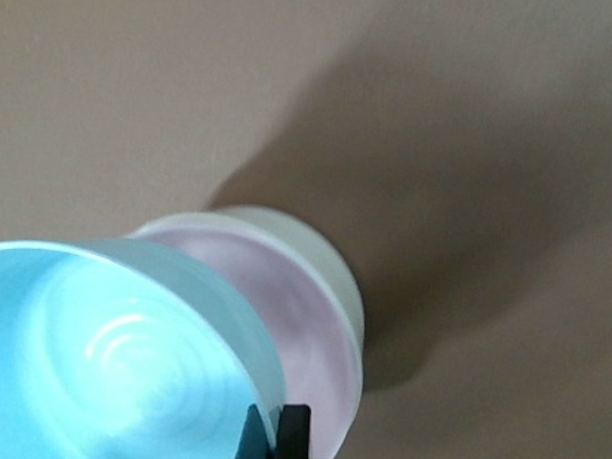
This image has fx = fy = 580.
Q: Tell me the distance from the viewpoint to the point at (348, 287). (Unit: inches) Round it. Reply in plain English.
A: 9 inches.
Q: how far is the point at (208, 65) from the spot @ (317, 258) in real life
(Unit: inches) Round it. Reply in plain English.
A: I get 3 inches.
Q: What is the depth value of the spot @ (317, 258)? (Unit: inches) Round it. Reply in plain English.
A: 9 inches, roughly.
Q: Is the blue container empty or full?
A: The blue container is empty.
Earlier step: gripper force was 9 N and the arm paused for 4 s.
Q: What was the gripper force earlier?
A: 9 N
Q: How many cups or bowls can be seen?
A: Two
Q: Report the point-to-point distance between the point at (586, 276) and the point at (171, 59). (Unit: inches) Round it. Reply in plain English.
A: Approximately 7 inches.
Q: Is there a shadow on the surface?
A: Yes, there is.
